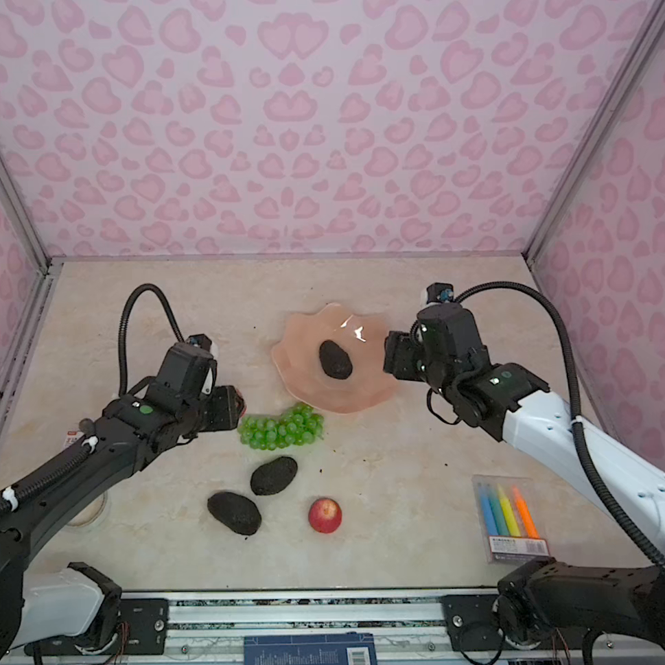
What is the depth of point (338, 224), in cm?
120.2
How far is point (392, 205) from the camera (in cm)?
116.6
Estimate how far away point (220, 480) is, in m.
0.89
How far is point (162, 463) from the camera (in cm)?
91.3
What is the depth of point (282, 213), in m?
1.18
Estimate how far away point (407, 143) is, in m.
1.04
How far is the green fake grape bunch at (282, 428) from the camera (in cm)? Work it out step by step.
Actual span ~ 15.8 cm
Endpoints: (239, 437), (325, 418)
Span in pixels = sqrt((325 - 239)**2 + (437 - 418)**2) = 88 px
Focal length ~ 510 px
Distance from the camera = focal length * actual span / span in pixels = 510 * 15.8 / 88 = 91.6 cm
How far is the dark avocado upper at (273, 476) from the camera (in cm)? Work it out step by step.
Actual span ~ 8.6 cm
Endpoints: (250, 487), (296, 464)
Span in pixels = sqrt((296 - 250)**2 + (487 - 464)**2) = 51 px
Distance from the camera = focal length * actual span / span in pixels = 510 * 8.6 / 51 = 86.0 cm
